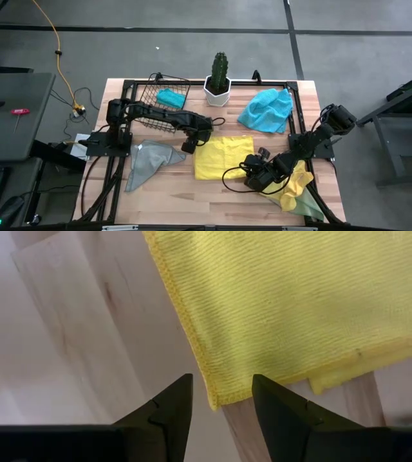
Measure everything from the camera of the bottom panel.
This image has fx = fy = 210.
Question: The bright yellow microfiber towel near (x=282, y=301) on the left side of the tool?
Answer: No

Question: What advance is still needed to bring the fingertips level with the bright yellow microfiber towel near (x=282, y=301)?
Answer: That'd be 19 millimetres.

